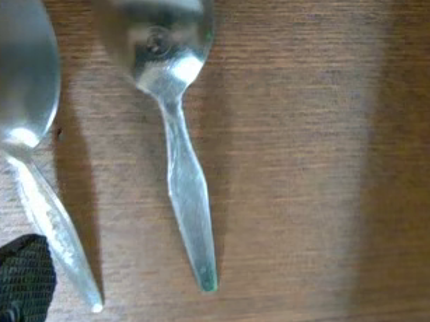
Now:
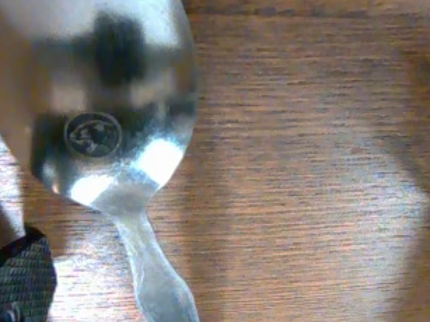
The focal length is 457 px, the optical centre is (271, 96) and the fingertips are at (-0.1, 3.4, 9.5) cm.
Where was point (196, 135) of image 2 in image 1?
[211, 66]
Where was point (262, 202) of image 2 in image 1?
[254, 122]
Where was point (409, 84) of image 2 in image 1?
[345, 32]
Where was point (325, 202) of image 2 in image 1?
[297, 123]
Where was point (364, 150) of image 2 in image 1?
[320, 81]
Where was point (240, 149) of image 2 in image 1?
[238, 78]
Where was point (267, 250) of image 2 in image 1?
[258, 165]
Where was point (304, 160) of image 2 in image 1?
[281, 88]
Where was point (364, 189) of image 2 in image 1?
[323, 114]
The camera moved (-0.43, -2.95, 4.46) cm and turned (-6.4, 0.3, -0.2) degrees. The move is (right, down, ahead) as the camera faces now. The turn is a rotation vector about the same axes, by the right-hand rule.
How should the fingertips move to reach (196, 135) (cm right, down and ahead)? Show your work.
In image 1: (211, 66)
Lens distortion: small
Corrected for the turn = (211, 66) rotated by (6.4, -0.3, 0.2) degrees = (208, 14)
Shift in y = 14 − 135 = -121 px
Pixels from centre = 14 − 96 = -82 px
Depth = (focal length × move down − pixels from centre × move ahead) ÷ shift = (457 × (-2.95) − (-82) × 4.46) ÷ (-121) = (-1348.15 − (-365.72)) ÷ (-121) = -982.43 ÷ (-121) = 8.1 cm
Right of the camera = (x − centre x) × depth ÷ focal length = (196 − 271) × 8.1 ÷ 457 = -1.3 cm
Down from the camera = (y − centre y) × depth ÷ focal length = (135 − 96) × 8.1 ÷ 457 = 0.7 cm
From the fingertips = (right, down, depth) − fingertips = (-1.3, 0.7, 8.1) − (-0.1, 3.4, 9.5) = (-1.2, -2.7, -1.4) cm
Between the fingers? no
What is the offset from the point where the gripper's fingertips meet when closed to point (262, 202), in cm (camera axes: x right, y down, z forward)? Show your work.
In image 1: (254, 122)
Lens distortion: small
Corrected for the turn = (254, 122) rotated by (6.4, -0.3, 0.2) degrees = (252, 71)
Shift in y = 71 − 202 = -131 px
Pixels from centre = 71 − 96 = -25 px
Depth = (focal length × move down − pixels from centre × move ahead) ÷ shift = (457 × (-2.95) − (-25) × 4.46) ÷ (-131) = (-1348.15 − (-111.5)) ÷ (-131) = -1236.65 ÷ (-131) = 9.4 cm
Right of the camera = (x − centre x) × depth ÷ focal length = (262 − 271) × 9.4 ÷ 457 = -0.2 cm
Down from the camera = (y − centre y) × depth ÷ focal length = (202 − 96) × 9.4 ÷ 457 = 2.2 cm
From the fingertips = (right, down, depth) − fingertips = (-0.2, 2.2, 9.4) − (-0.1, 3.4, 9.5) = (-0.1, -1.2, -0.1) cm
Between the fingers? maybe
